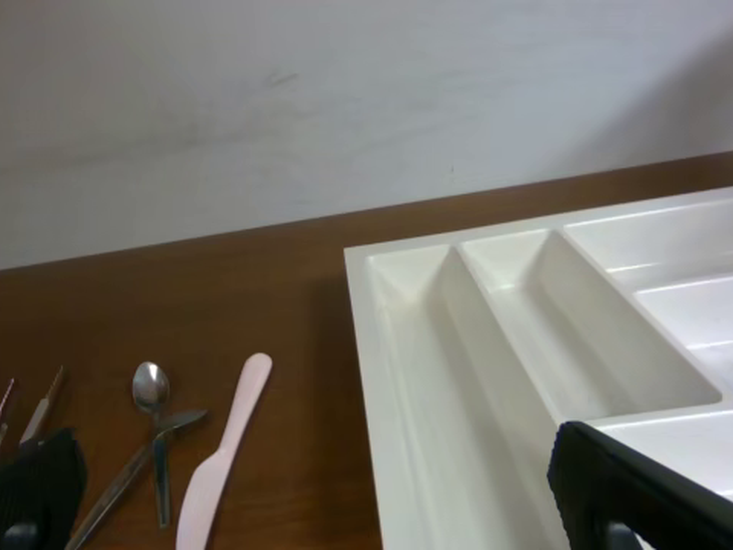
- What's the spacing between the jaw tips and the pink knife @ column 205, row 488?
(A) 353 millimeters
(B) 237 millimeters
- B
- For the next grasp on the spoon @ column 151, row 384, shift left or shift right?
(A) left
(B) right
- A
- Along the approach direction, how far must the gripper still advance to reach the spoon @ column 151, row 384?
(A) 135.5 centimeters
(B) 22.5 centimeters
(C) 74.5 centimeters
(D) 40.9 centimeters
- B
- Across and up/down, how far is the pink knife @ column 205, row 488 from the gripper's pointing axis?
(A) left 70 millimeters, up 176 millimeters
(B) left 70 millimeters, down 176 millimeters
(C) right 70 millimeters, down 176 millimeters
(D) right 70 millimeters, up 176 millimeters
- B
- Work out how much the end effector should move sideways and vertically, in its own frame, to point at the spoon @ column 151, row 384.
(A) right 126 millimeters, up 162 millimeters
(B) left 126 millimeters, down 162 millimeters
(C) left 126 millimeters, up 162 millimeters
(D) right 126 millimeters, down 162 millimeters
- B
